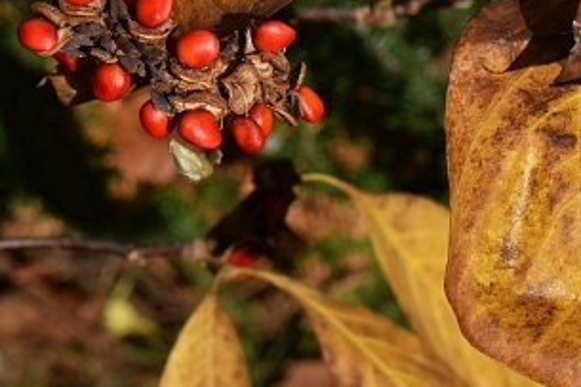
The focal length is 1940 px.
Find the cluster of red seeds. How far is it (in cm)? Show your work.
Position in the image: (172, 71)
Endpoints: (35, 6), (320, 117)
Size in the image = √((320 - 35)² + (117 - 6)²) = 306 px
Real size ≈ 6.2 cm
Depth = focal length × real size / size in the image = 1940 × 6.2 / 306 = 39.3 cm
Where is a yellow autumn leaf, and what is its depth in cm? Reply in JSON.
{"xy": [439, 326], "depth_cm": 50.6}
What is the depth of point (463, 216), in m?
0.382
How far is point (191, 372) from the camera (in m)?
0.512
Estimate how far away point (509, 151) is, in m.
0.387
